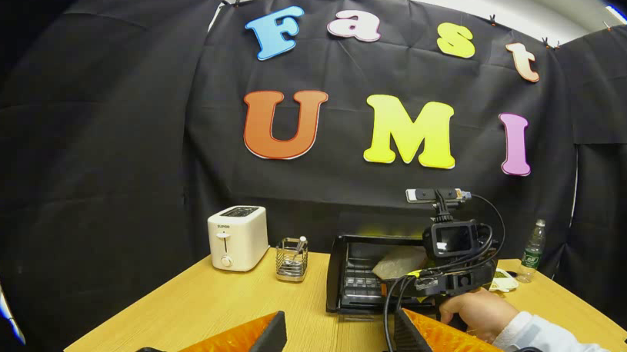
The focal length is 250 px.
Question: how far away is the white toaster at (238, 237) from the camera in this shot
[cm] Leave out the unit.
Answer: 58.6

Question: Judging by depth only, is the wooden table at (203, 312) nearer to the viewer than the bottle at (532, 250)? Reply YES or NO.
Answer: YES

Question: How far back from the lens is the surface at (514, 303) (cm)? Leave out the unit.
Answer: 36.5

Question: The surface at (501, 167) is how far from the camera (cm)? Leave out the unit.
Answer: 77.2

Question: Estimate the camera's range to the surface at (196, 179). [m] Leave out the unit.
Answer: 0.928

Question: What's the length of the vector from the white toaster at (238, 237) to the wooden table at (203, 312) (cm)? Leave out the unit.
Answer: 24.0

